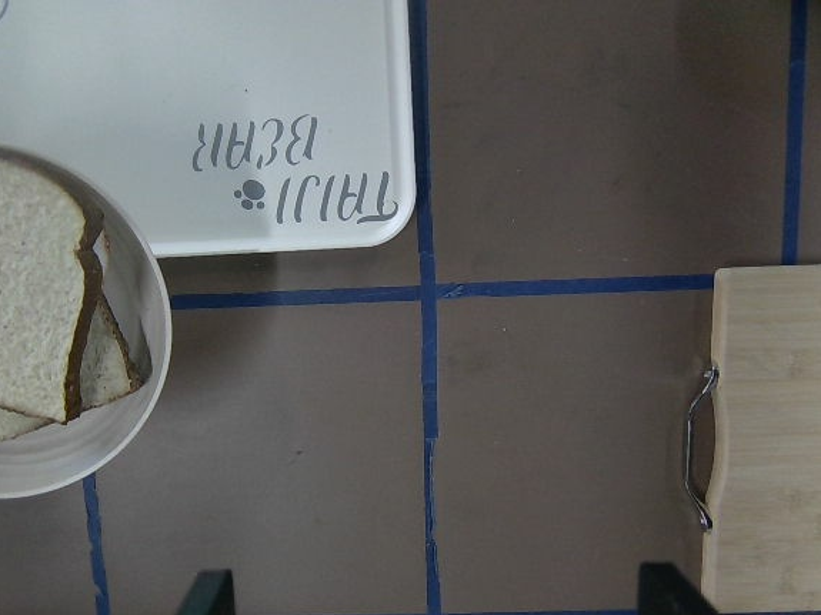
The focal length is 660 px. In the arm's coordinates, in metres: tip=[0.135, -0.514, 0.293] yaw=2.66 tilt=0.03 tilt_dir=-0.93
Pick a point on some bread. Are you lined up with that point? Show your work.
Bread: at (13, 267)
Where the gripper would land: (415, 389)
Error right in the picture ≈ -0.197 m
Error up in the picture ≈ 0.085 m
Picture right, in the arm's axes = (cos(yaw), sin(yaw)) = (cos(2.66), sin(2.66)) = (-0.886, 0.463)
Picture up, in the arm's axes = (-sin(yaw), cos(yaw)) = (-0.463, -0.886)
Move = error right × picture right + error up × picture up = -0.197 × (-0.886, 0.463) + 0.085 × (-0.463, -0.886) = (0.135, -0.167) m
Target = tip + move = (0.135, -0.514) + (0.135, -0.167) = (0.270, -0.681) m
Distance to move = √(0.135² + (-0.167)²) = 0.215 m
Lined up (within 0.02 m)? 0.215 ≥ 0.02, so no
